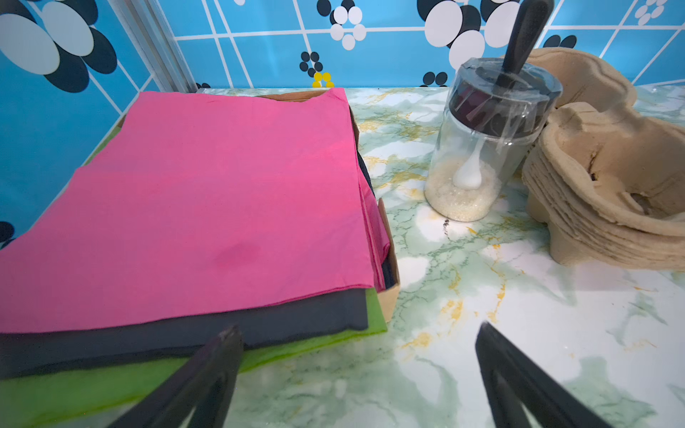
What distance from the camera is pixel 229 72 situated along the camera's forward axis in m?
0.407

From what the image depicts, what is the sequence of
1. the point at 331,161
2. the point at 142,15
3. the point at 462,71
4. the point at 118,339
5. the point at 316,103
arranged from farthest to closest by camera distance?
the point at 142,15
the point at 316,103
the point at 331,161
the point at 462,71
the point at 118,339

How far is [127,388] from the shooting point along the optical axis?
93 mm

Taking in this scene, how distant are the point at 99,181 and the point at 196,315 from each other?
13.3 centimetres

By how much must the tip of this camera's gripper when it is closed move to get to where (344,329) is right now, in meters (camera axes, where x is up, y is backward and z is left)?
(-0.002, -0.008, 0.005)

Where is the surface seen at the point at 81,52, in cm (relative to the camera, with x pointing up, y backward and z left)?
(15.5, -27.7, 32.0)

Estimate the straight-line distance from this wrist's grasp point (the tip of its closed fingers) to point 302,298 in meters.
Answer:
0.034

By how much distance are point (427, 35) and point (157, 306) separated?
1.432ft

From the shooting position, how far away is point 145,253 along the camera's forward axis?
0.135 m

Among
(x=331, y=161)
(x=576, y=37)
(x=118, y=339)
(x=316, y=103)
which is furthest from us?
(x=576, y=37)

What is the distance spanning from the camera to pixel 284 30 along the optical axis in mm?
368

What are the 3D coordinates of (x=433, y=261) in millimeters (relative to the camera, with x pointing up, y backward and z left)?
(-48, -196, -62)

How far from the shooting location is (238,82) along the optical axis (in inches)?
16.47

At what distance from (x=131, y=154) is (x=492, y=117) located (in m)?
0.264

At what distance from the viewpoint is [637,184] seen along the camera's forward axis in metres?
0.186

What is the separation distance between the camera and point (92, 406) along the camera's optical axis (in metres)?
0.090

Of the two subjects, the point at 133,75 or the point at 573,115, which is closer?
the point at 573,115

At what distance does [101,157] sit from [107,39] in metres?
0.237

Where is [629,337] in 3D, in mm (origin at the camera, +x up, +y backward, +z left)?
(-89, -160, -181)

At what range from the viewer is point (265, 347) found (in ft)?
0.329

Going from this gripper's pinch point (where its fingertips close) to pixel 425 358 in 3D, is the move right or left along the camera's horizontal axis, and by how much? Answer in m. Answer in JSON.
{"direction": "right", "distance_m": 0.044}

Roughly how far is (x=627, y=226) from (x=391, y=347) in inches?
5.97

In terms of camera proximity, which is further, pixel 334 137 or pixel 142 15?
pixel 142 15

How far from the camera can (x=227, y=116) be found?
0.733 feet

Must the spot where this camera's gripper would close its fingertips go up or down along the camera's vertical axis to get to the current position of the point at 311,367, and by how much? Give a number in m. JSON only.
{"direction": "down", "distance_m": 0.049}

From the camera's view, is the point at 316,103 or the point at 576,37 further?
the point at 576,37

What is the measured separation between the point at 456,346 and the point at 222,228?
167 millimetres
